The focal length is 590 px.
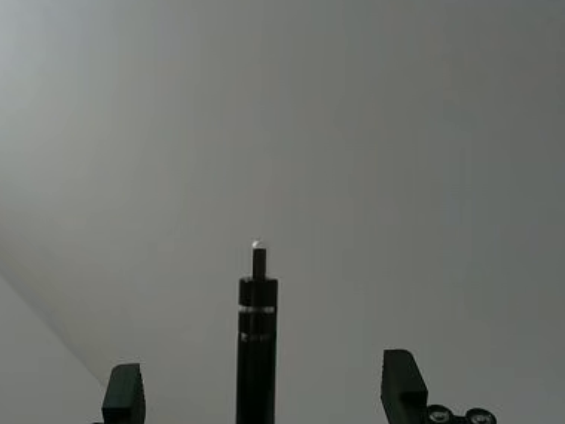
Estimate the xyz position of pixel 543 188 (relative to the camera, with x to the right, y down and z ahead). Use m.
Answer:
(0.127, -0.012, 0.292)

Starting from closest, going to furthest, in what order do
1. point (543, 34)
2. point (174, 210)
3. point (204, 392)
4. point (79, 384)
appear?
point (543, 34)
point (174, 210)
point (204, 392)
point (79, 384)

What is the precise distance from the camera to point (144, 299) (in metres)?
0.620

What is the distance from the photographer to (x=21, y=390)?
783 millimetres

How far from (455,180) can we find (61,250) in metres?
0.510

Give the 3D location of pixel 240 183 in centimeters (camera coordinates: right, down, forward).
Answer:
(-3.1, -2.1, 42.7)

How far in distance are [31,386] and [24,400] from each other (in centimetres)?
2.1

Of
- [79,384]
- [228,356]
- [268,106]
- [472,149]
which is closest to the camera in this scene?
[472,149]

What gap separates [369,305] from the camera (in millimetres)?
417

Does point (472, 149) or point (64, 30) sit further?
point (64, 30)

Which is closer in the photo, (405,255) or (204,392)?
(405,255)

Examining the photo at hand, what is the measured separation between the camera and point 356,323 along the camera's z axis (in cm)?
43.6

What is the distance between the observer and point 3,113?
1.917ft

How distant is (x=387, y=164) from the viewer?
1.118 feet

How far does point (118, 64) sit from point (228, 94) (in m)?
0.106

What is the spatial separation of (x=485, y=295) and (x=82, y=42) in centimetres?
34.2

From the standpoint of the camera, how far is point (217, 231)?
476 mm

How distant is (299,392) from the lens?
1.762 feet

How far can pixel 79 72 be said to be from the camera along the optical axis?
46.8 cm

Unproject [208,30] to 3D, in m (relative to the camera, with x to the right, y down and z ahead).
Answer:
(-0.046, -0.114, 0.363)

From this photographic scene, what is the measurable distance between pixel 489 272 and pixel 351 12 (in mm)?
165

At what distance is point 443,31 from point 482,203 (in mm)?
94

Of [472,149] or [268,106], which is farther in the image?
[268,106]
